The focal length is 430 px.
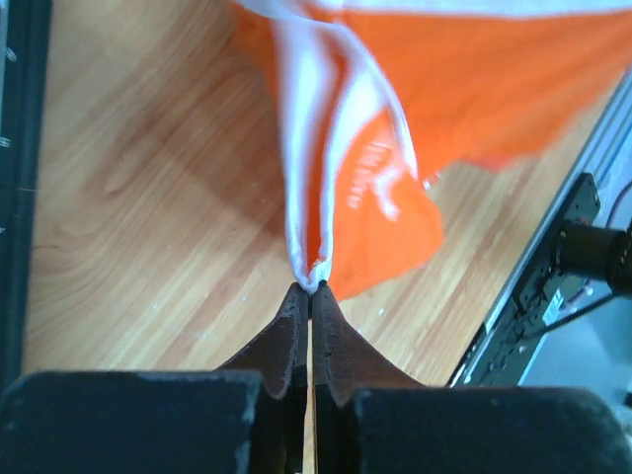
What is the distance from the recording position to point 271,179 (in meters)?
0.276

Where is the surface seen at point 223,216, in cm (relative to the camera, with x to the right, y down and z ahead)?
(-5.7, -1.2, 26.1)

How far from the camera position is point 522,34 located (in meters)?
0.188

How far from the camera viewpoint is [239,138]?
0.260 m

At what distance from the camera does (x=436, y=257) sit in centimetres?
38.9

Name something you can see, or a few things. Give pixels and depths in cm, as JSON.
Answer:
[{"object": "underwear", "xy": [441, 80], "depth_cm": 20.2}]

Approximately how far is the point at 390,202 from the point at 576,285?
19.31 inches

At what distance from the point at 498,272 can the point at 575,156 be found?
19.2 cm

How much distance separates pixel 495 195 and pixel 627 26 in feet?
0.837

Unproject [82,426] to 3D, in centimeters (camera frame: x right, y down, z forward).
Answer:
(-1.7, 1.4, 3.1)

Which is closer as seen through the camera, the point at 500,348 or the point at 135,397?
the point at 135,397

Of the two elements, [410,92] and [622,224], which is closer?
[410,92]

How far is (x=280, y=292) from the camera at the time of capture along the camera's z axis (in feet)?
0.969

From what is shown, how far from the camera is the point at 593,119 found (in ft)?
1.749

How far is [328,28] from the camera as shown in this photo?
0.177 meters

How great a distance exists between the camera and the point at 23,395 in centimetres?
3.3

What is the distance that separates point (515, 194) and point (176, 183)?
360 mm

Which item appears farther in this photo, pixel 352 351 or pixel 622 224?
pixel 622 224
